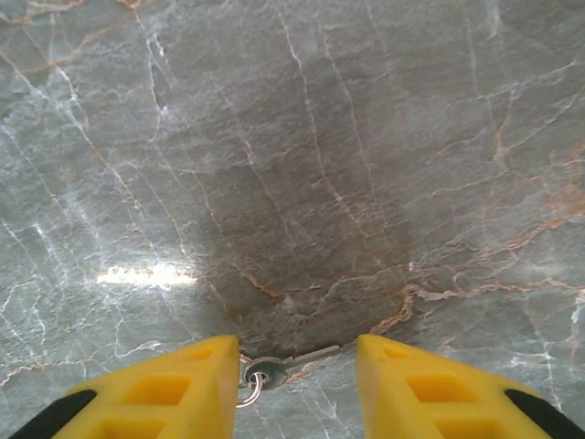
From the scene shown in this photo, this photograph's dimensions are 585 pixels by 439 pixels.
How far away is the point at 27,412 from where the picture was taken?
0.11 meters

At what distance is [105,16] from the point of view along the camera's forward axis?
80 millimetres

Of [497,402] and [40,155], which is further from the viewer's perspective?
[40,155]

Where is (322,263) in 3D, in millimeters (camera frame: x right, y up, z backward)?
(7, -13, -97)

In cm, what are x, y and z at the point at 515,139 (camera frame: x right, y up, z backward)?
(5.3, 1.9, -8.6)

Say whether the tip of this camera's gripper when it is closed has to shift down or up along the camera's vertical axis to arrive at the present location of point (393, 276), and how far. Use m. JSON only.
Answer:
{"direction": "up", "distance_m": 0.019}

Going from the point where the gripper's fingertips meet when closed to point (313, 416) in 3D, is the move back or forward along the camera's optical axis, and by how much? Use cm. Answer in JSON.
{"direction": "forward", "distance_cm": 1.8}

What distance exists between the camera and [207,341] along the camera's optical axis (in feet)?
0.28

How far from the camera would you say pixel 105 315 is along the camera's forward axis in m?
0.10

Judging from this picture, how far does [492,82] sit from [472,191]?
26mm

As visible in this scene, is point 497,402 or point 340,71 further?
point 340,71

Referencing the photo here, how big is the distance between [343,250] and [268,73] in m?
0.05

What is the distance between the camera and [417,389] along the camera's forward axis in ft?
0.24

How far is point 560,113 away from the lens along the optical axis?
0.08 metres

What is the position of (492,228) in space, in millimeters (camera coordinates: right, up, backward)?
(51, -3, -93)

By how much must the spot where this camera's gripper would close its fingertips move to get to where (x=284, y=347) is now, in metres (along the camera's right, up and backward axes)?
(-0.004, -0.003, -0.011)

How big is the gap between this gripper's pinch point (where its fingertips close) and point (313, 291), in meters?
0.02

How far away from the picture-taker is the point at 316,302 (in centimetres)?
10.0

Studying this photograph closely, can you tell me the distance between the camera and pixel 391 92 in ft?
0.27

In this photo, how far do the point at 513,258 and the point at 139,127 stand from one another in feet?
0.34

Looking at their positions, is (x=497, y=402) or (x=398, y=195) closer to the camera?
(x=497, y=402)

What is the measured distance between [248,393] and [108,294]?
0.168 ft

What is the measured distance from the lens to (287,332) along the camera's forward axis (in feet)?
0.34

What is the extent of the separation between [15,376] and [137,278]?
0.178 ft

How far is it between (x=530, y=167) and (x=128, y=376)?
0.10m
